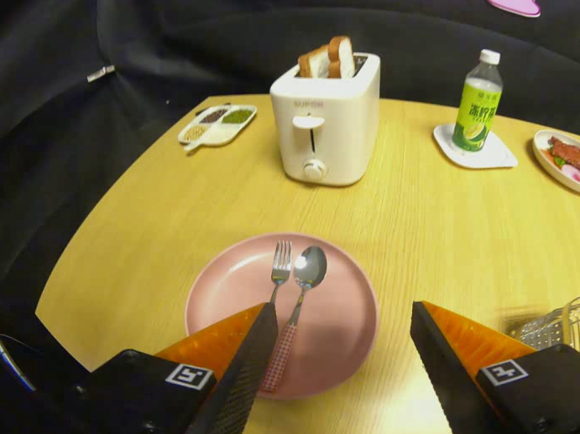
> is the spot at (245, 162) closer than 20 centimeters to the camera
no
